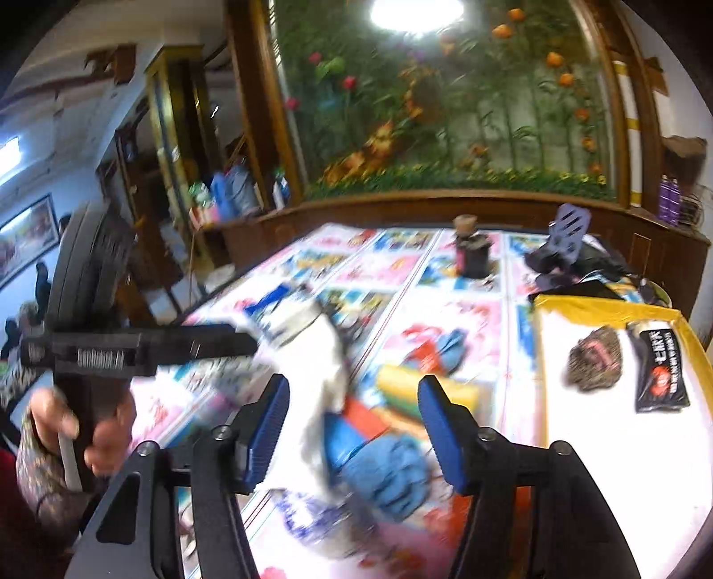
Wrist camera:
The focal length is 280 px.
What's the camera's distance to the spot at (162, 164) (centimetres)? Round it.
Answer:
173 centimetres.
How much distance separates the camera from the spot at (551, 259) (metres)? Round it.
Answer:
0.35 metres.
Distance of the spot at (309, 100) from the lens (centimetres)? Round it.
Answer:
121 centimetres.
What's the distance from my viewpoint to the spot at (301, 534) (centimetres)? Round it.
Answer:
12 centimetres.
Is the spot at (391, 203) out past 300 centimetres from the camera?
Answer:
No.
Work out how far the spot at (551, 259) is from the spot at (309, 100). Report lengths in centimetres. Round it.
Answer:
149 centimetres.
